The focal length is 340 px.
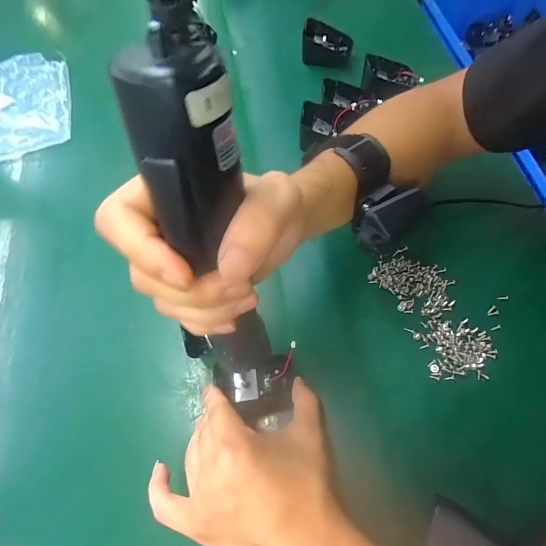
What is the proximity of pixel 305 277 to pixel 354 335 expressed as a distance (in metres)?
0.073

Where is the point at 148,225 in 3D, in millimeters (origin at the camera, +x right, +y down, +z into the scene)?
(-52, -19, 147)

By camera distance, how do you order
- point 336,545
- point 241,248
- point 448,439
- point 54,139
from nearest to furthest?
point 241,248
point 336,545
point 448,439
point 54,139

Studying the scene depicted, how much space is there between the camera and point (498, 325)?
0.296 m

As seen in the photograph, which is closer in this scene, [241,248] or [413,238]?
[241,248]

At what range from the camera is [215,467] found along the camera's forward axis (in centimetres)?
19.8

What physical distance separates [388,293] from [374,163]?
0.429 ft

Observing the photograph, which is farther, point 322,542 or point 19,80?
point 19,80

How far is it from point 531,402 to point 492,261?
13.3 cm

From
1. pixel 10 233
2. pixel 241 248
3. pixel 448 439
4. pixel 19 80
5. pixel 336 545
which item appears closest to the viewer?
pixel 241 248

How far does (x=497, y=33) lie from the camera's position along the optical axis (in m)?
0.801

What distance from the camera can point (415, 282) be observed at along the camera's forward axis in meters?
0.323

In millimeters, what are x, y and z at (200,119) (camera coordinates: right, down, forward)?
(-23, -49, 114)

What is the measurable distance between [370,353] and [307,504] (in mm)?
142

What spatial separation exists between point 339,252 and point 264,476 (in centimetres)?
21.1

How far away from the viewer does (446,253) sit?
1.086 feet

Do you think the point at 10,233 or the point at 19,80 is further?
the point at 19,80

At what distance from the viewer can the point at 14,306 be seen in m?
0.363

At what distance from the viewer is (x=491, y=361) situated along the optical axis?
0.284m

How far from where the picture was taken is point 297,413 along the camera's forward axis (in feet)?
0.811

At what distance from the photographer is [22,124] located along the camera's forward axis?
0.483m

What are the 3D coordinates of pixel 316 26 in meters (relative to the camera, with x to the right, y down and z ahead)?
(0.060, -0.321, 0.461)

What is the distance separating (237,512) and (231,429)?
0.047 metres
